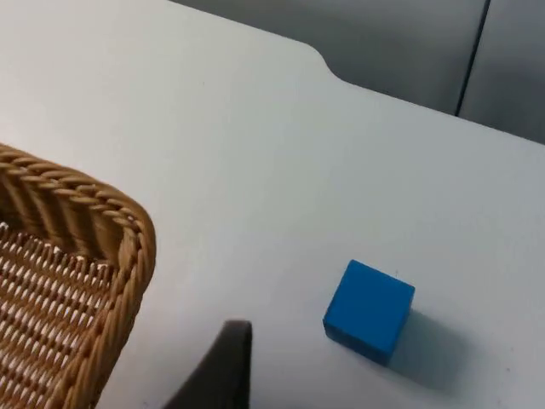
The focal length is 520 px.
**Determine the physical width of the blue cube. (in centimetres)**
5.1 cm

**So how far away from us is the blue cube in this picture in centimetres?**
36.0 cm

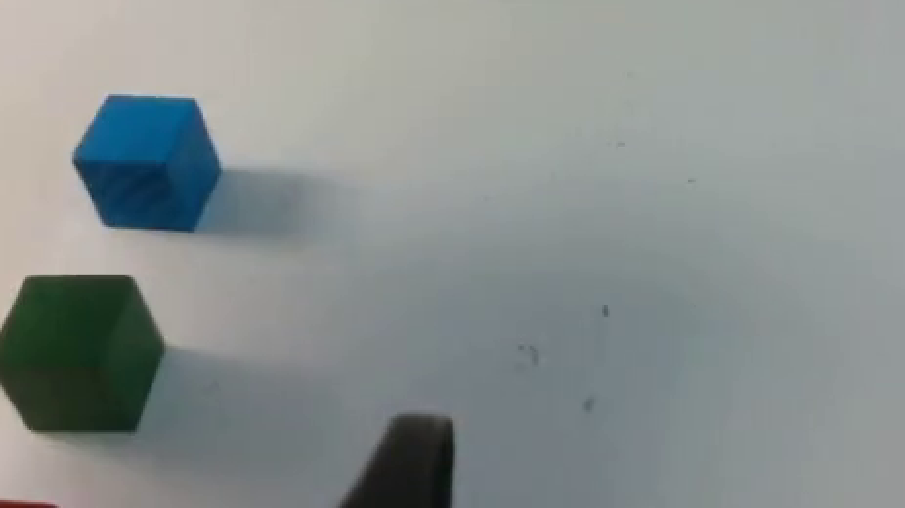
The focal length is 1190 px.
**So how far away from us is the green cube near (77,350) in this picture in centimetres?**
50.4 cm

